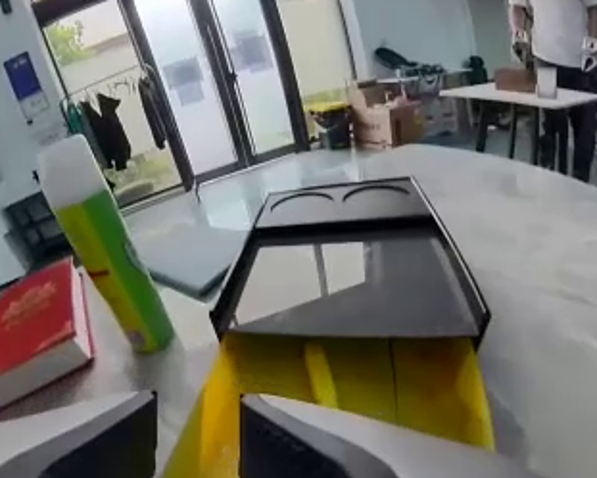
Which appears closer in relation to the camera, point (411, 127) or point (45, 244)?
point (45, 244)

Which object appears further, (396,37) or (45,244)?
(396,37)

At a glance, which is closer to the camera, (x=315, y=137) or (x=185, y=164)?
(x=185, y=164)

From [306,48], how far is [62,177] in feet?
12.83

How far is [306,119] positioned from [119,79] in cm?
226.7

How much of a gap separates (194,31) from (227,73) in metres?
0.60

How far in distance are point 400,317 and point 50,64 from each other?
3529 millimetres

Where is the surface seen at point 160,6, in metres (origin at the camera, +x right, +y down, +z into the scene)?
(-1.281, -2.578, 2.436)

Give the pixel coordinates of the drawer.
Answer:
(425, 384)

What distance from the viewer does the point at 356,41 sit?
339.9cm

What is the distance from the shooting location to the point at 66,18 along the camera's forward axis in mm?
1972

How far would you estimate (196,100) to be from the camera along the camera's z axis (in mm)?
3030

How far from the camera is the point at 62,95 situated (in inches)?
83.97

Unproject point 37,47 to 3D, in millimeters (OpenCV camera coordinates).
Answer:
(-2345, -2001, 1774)

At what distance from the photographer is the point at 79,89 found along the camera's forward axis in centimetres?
230.3

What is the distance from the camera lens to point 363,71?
11.707ft

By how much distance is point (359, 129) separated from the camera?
141.33 inches

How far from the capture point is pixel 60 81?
213.2 centimetres
